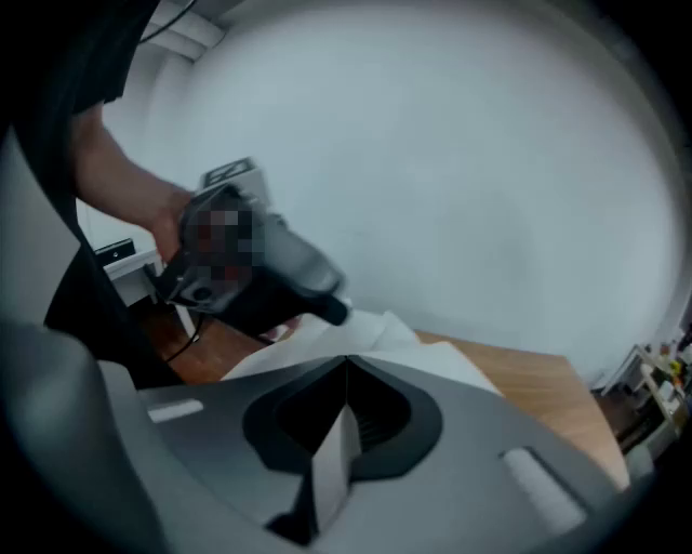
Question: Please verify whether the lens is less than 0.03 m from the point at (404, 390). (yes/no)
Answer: no

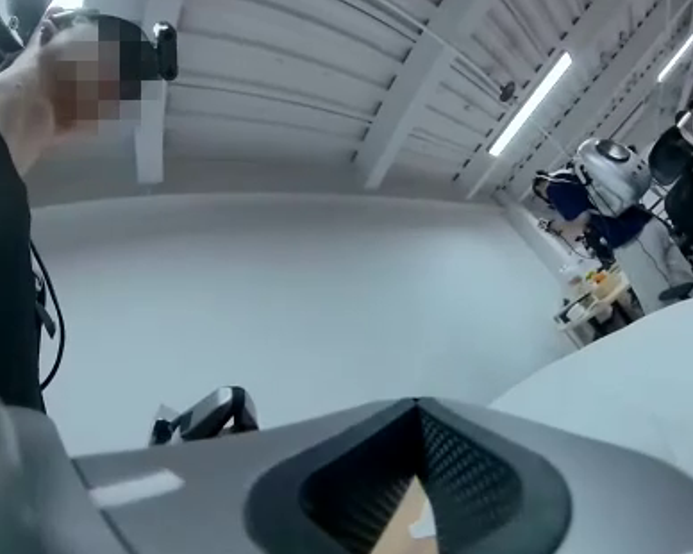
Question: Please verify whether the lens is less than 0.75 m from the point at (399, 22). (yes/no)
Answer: no

